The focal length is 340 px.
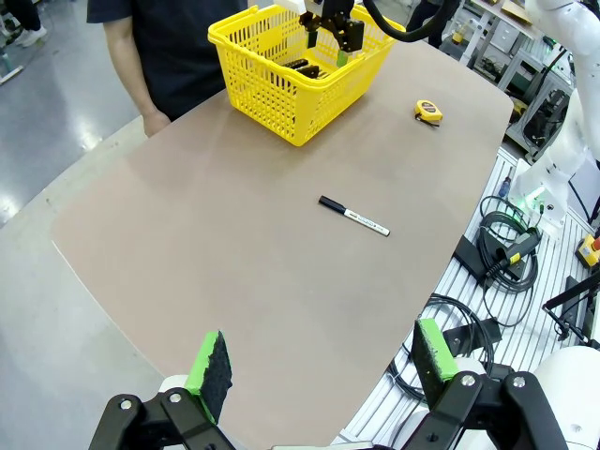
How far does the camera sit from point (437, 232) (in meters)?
0.60

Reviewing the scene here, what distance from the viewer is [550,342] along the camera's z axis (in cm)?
66.7

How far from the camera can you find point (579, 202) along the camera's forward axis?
3.341 ft

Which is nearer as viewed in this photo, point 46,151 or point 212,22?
point 212,22

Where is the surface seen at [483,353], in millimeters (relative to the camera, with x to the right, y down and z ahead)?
(396, 270, 621)

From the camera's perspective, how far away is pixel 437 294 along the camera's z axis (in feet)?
2.24

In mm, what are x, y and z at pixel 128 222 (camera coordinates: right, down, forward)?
(-289, -9, 530)

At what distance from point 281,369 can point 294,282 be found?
135 millimetres

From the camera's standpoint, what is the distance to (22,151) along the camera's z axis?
1624 millimetres

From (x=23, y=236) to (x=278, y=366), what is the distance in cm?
167.0

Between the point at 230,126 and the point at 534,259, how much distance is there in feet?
2.77

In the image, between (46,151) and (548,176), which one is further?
(46,151)

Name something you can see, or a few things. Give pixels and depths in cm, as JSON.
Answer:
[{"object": "basket", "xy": [272, 93], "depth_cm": 55.2}]

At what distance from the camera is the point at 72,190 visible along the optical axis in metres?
1.53

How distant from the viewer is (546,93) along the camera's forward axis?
5.362 ft

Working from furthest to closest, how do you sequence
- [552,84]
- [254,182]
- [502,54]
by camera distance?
[502,54], [552,84], [254,182]

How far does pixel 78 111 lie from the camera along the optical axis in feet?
6.03

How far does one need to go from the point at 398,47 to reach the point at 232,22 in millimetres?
610
